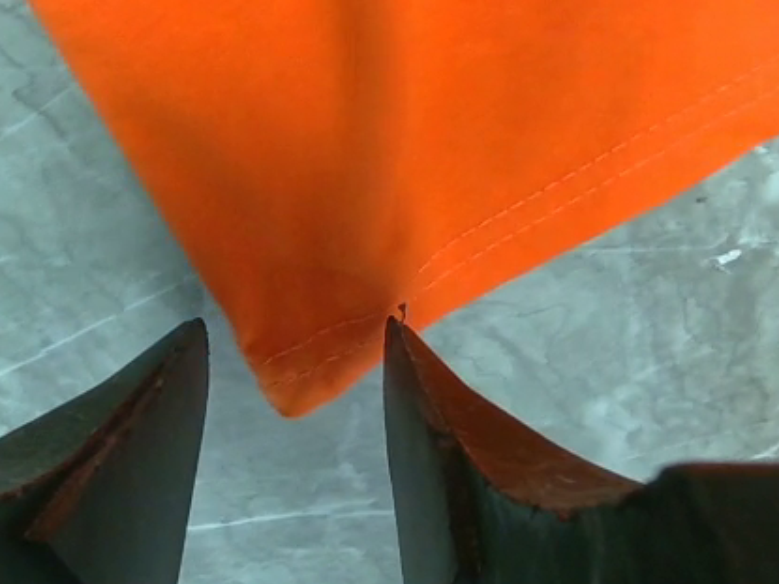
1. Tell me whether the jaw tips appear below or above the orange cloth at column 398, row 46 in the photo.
Below.
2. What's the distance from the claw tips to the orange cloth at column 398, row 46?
~6.1 cm.
